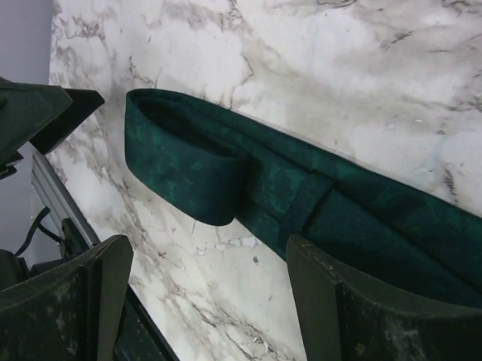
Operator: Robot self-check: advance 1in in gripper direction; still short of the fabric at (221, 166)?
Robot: Yes
